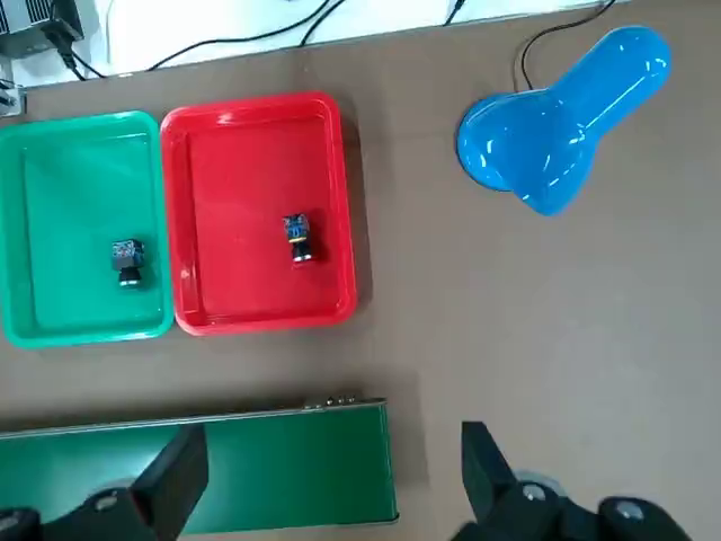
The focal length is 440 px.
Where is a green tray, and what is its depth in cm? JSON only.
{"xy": [82, 225], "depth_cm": 66.6}
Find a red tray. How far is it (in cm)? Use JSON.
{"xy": [261, 214], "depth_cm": 65.0}
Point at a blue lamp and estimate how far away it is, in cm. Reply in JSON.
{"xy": [563, 120], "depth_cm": 31.9}
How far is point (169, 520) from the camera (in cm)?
11.2
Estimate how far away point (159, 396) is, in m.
0.657
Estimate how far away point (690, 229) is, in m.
0.616
